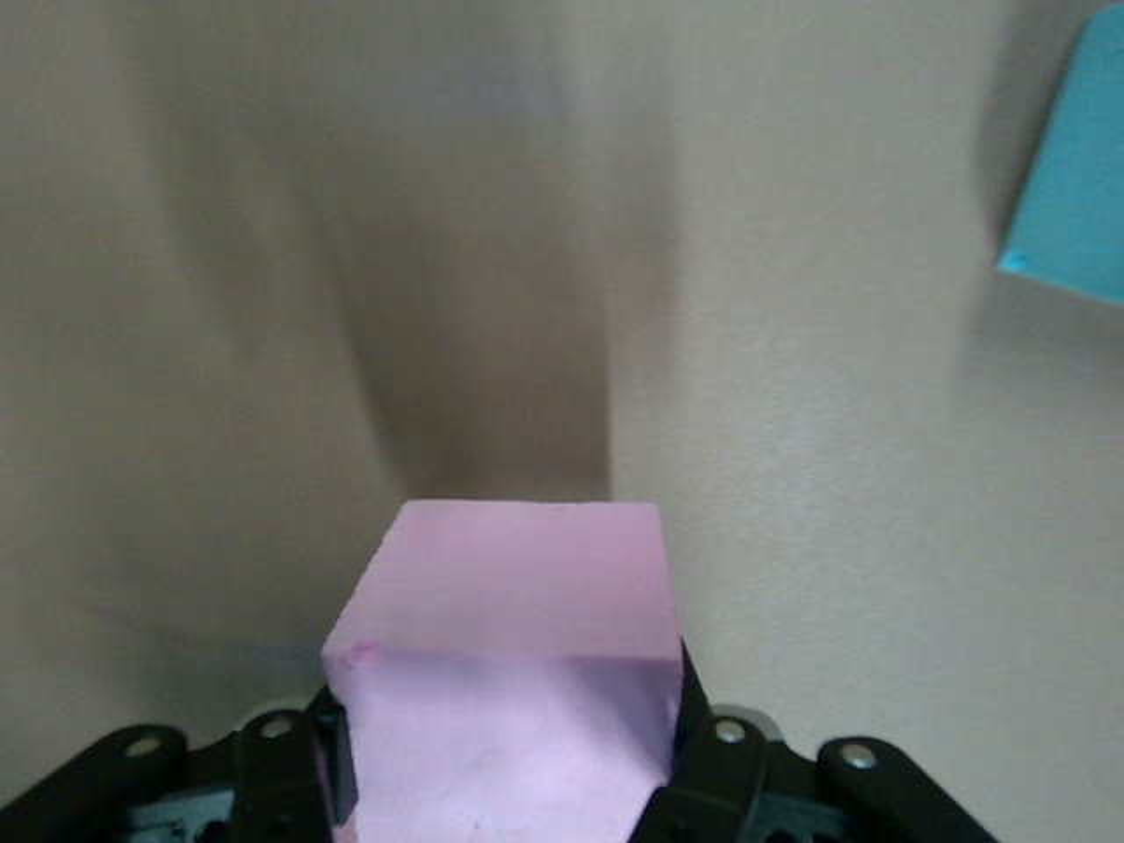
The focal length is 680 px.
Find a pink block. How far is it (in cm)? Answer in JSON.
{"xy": [504, 668], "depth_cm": 11.6}
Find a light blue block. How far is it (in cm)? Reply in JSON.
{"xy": [1066, 227], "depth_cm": 15.7}
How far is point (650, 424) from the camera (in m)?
0.211
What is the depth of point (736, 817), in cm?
8.7
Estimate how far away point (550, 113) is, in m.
0.181
